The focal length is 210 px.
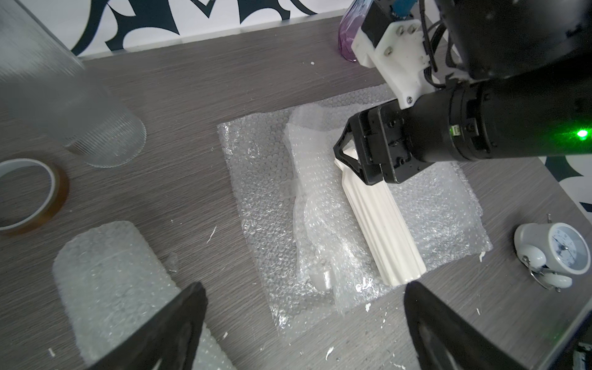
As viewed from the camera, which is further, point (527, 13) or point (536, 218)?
point (536, 218)

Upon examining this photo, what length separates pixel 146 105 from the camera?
0.341 meters

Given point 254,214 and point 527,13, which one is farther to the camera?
point 254,214

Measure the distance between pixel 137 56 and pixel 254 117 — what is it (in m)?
0.234

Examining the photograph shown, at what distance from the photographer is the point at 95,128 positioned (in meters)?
0.251

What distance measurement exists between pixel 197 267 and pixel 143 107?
0.836 ft

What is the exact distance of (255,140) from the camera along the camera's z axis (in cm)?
34.8

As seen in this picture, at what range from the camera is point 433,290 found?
12.78 inches

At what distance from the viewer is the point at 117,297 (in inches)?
7.93

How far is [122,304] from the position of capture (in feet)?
0.655

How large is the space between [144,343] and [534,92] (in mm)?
198

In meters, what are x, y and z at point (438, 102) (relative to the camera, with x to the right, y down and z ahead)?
(0.108, -0.059, 0.153)

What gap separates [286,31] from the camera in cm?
44.9

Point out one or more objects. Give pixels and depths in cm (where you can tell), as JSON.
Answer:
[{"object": "alarm clock", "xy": [558, 253]}, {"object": "sheet", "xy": [262, 192], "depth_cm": 32.3}, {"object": "vase", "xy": [382, 224], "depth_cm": 28.1}]

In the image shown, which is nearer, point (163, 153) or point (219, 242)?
point (219, 242)

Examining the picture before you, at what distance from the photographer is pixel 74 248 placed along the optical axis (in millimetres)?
213

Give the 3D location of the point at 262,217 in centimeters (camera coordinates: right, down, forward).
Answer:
(-4.8, 4.4, 31.2)
